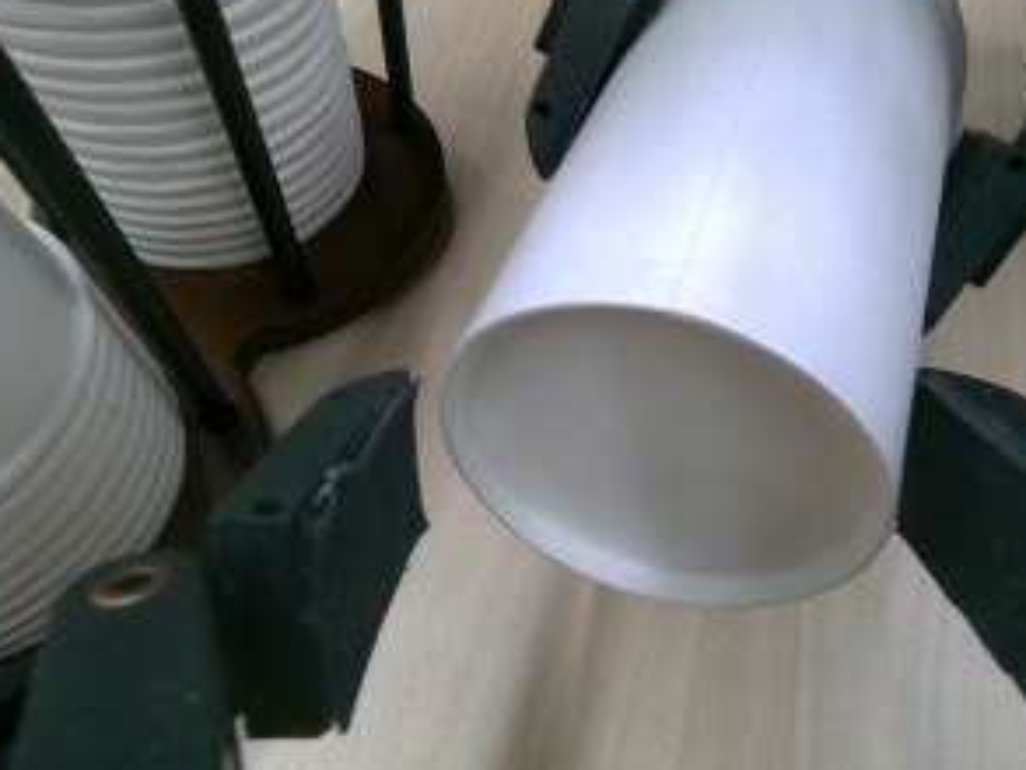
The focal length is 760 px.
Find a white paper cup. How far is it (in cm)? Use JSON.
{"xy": [681, 376], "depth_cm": 7.7}
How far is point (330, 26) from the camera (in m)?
0.175
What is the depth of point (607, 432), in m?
0.088
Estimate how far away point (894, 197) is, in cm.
9.1
